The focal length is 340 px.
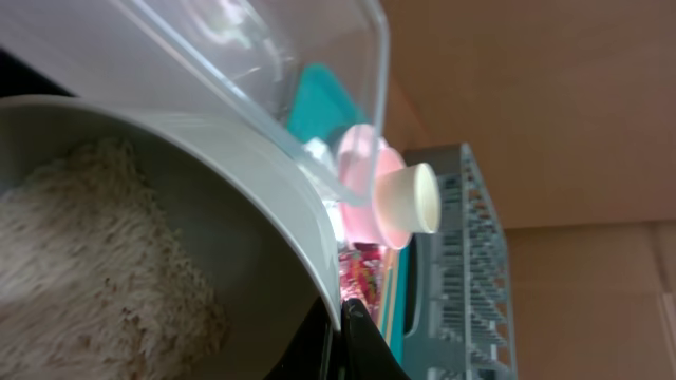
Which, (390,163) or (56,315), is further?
(390,163)

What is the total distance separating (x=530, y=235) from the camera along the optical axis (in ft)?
3.621

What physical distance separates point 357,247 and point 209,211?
250 mm

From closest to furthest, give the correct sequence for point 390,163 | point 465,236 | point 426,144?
point 390,163 < point 465,236 < point 426,144

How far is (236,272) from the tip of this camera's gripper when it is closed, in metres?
0.054

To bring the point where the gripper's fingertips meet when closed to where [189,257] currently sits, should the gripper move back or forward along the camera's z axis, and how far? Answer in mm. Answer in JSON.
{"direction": "forward", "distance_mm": 35}

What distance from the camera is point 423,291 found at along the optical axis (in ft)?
1.608

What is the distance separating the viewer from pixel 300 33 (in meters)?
0.318

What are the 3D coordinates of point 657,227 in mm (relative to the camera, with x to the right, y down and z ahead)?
(901, 104, 962)

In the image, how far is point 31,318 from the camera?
0.099m

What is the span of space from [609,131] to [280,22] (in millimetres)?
701

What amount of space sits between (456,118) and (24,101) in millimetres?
729

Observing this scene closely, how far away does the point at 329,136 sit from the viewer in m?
0.388

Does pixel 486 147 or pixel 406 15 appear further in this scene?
pixel 486 147

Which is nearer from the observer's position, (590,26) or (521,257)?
(590,26)

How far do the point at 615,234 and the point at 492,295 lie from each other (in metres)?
0.507

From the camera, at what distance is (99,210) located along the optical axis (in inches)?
4.32

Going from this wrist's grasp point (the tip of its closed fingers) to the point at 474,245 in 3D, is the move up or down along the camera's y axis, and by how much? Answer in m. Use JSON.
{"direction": "down", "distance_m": 0.084}

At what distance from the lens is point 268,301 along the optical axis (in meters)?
0.129

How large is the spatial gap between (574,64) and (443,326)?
47.7 cm

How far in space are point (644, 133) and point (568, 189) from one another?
0.769 ft

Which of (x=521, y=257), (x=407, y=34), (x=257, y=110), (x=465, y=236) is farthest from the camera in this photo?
(x=521, y=257)

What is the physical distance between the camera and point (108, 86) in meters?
0.184

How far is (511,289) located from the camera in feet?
3.455

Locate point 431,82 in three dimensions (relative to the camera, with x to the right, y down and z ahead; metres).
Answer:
(0.174, -0.205, 0.648)

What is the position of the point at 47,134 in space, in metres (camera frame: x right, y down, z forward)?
(-0.077, -0.015, 0.090)

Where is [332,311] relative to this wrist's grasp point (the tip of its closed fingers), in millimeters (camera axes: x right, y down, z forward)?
(-1, -7, -21)
